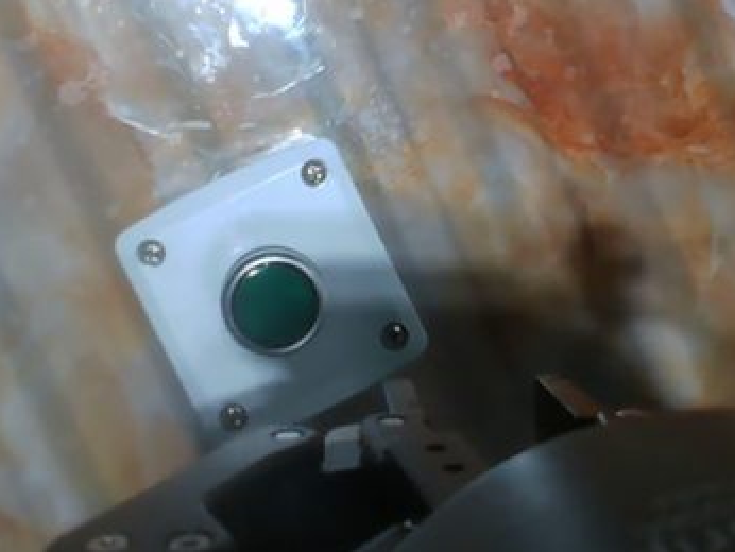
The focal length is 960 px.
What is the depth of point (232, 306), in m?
0.264
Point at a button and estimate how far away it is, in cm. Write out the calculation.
Location: (272, 302)
Edge pixels: (272, 253), (272, 353)
Size in pixels = 353 - 253 = 100 px
Actual size: about 2.8 cm
Depth = focal length * actual size / size in pixels = 960 * 2.8 / 100 = 26.9 cm
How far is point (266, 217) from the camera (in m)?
0.272
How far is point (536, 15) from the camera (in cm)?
35.0
